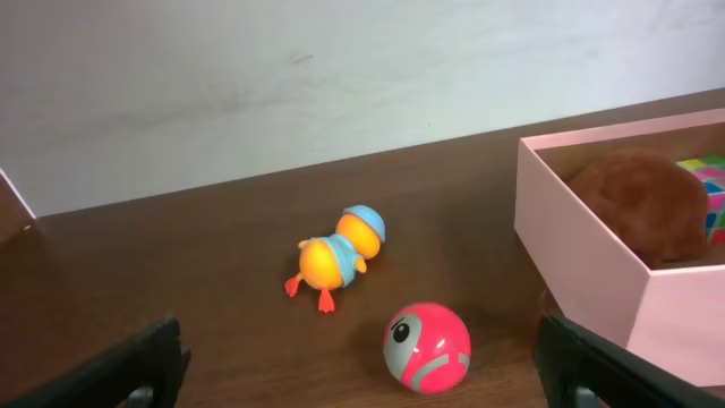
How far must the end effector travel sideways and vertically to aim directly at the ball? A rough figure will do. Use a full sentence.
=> In the wrist camera view, aligning the jaws with the ball takes a move of 0.04 m to the right and 0.10 m down.
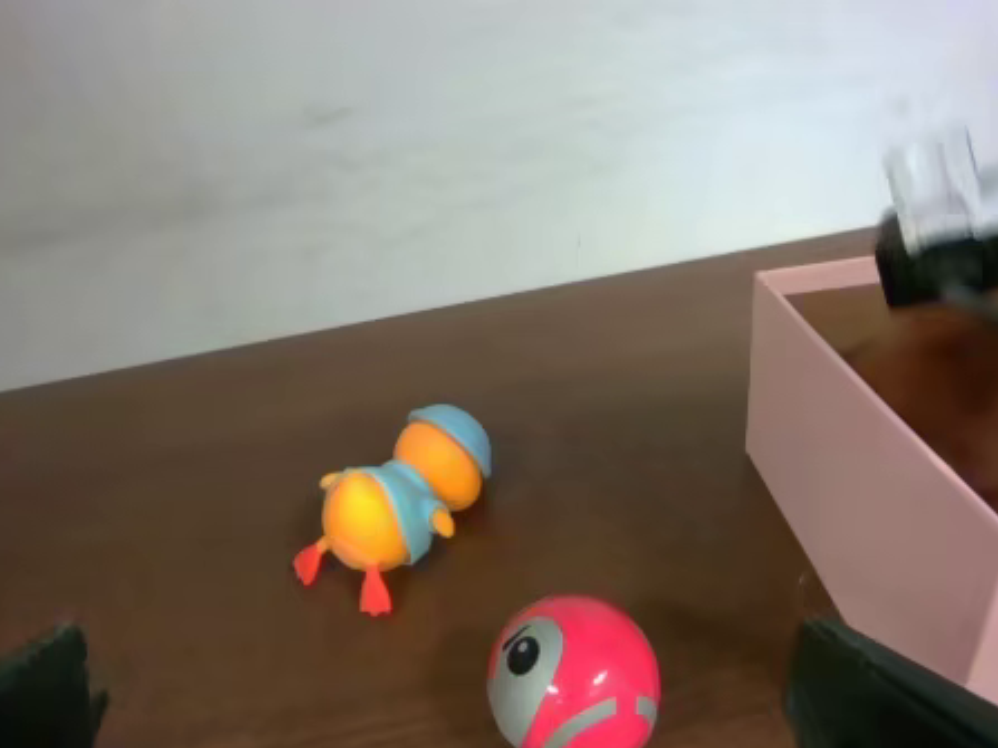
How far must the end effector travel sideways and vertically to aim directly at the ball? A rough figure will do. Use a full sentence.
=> In the wrist camera view, aligning the jaws with the ball takes a move of 0.04 m to the right and 0.10 m down.
